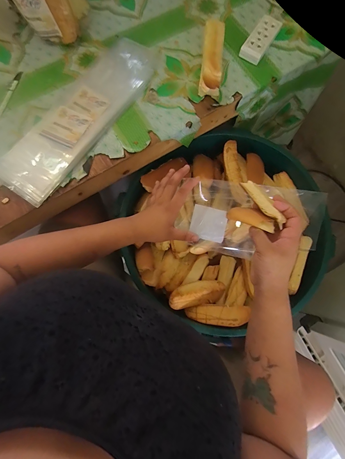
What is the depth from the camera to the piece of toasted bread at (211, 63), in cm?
46.6
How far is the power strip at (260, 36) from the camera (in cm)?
49.6
